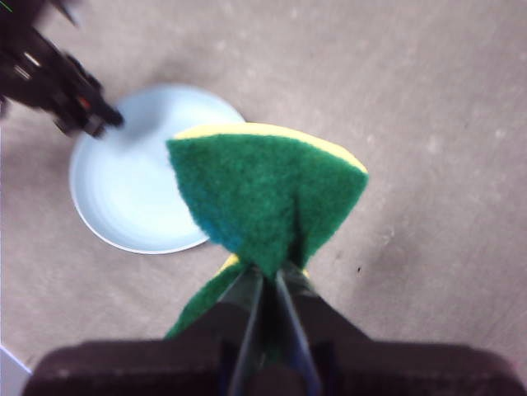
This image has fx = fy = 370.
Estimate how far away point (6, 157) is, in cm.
45.7
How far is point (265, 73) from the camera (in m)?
0.52
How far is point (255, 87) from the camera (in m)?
0.51
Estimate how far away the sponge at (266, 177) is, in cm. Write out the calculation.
Real size ≈ 5.6 cm
Edges: (223, 125), (321, 244)
Size in the image = √((321 - 223)² + (244 - 125)²) = 154 px
Distance from the camera = focal length · real size / size in the image = 370 · 5.6 / 154 = 13.5 cm
